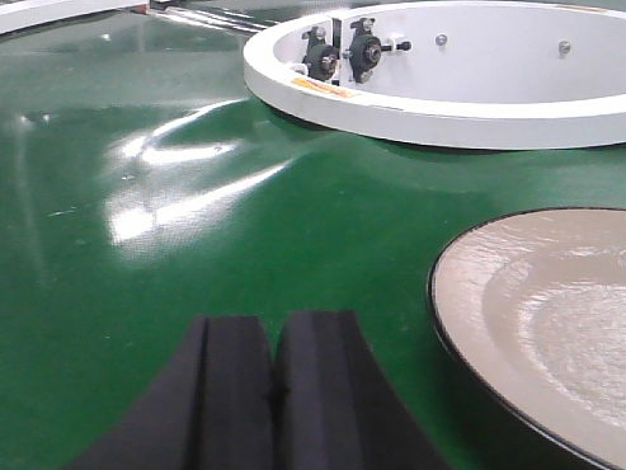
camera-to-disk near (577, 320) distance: 34.5 cm.
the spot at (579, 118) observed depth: 57.6 cm.
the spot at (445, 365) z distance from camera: 33.8 cm.
